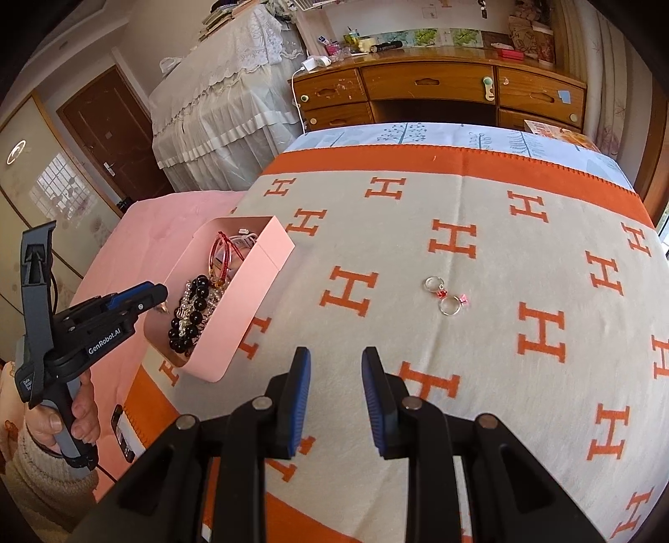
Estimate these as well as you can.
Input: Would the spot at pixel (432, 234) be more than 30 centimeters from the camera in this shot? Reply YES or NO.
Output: NO.
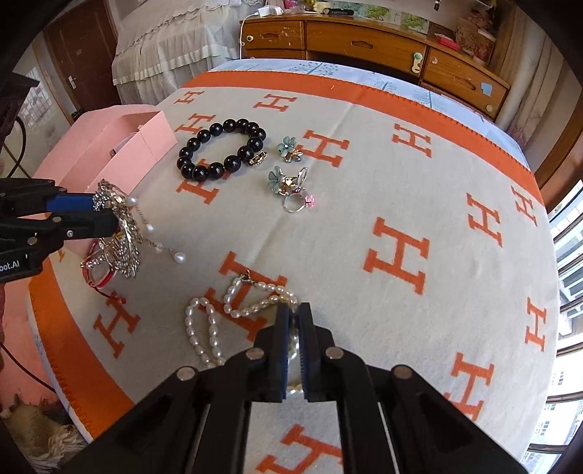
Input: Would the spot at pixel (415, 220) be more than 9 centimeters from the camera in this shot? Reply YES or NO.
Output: YES.
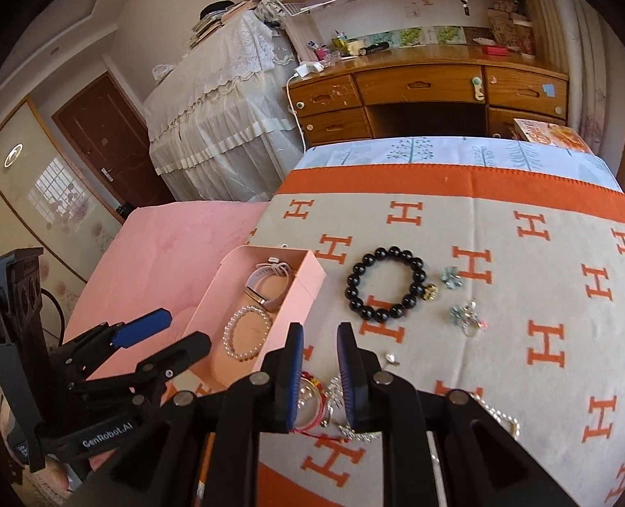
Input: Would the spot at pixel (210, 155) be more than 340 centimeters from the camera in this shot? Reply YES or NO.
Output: NO.
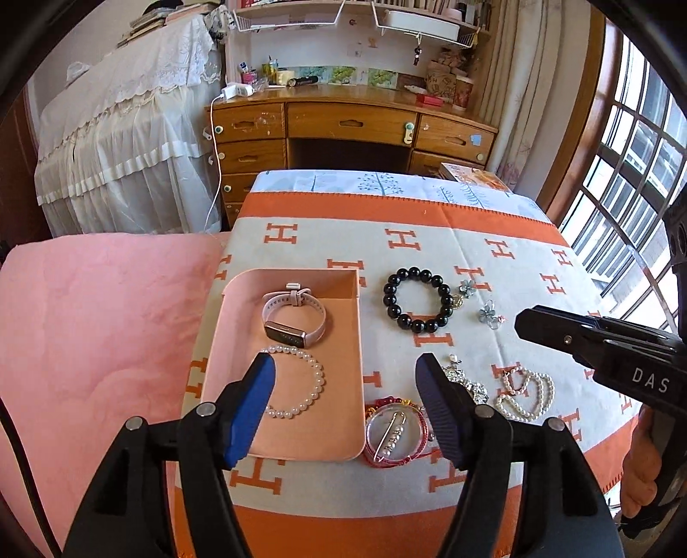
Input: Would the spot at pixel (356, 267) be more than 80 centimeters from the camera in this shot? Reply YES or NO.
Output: NO.
